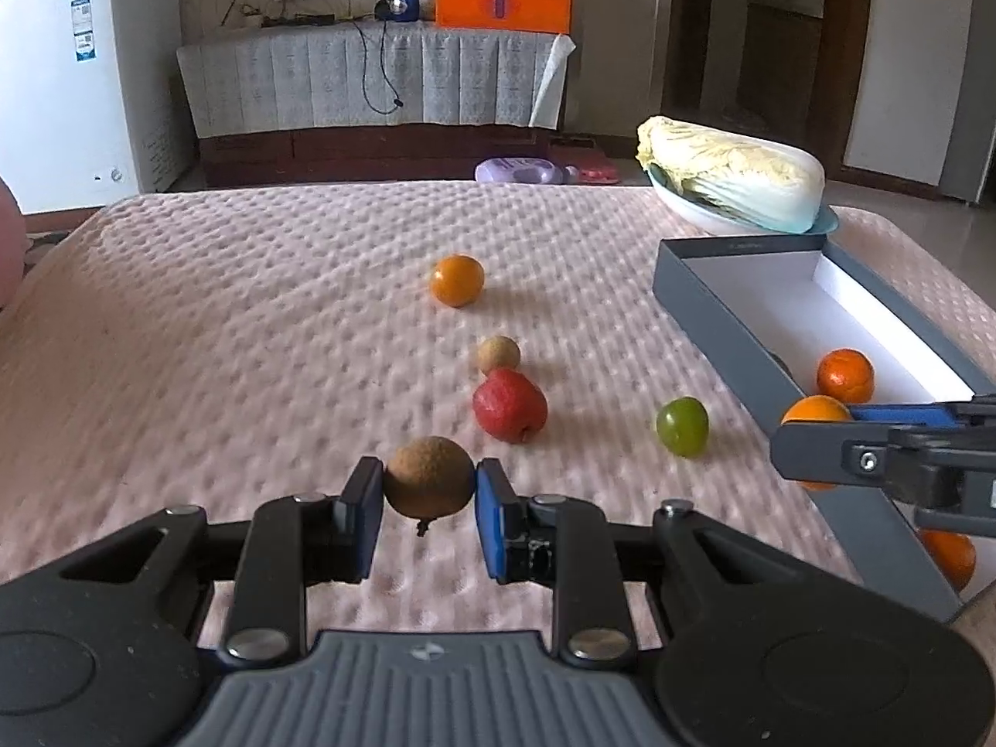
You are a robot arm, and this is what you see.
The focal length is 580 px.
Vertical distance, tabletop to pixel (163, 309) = 0.00 m
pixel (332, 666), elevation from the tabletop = 0.14 m
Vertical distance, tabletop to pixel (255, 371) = 0.00 m
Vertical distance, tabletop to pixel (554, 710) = 0.15 m
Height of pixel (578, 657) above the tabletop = 0.14 m
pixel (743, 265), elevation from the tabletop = 0.02 m
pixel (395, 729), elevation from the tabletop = 0.15 m
